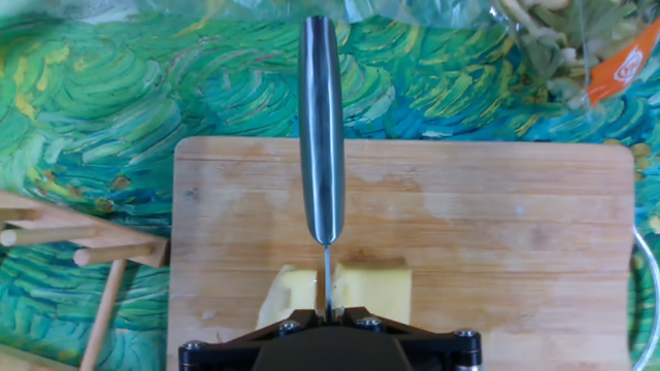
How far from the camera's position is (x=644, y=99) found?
1.109 ft

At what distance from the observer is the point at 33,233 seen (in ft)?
0.857

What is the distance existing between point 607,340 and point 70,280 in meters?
0.382

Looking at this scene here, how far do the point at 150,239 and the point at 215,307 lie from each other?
0.068m

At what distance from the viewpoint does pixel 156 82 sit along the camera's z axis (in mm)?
348

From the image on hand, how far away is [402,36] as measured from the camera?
0.346 metres

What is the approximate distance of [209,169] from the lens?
1.072ft

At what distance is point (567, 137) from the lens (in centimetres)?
33.8

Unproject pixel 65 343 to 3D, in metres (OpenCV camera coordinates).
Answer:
(-0.198, 0.111, 0.343)

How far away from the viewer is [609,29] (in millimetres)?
293

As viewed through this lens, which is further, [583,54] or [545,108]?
[545,108]

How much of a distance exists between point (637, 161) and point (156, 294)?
1.184 feet

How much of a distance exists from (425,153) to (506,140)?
64 mm

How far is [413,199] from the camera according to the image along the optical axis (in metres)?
0.323

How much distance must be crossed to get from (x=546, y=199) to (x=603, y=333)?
9.8 cm

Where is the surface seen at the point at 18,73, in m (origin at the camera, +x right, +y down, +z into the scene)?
(-0.238, -0.089, 0.350)

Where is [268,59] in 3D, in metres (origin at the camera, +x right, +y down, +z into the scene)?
(-0.049, -0.099, 0.349)

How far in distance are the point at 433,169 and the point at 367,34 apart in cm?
11.3

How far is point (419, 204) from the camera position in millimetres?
323

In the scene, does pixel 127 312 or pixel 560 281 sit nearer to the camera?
pixel 560 281

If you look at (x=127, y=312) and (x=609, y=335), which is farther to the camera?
(x=127, y=312)
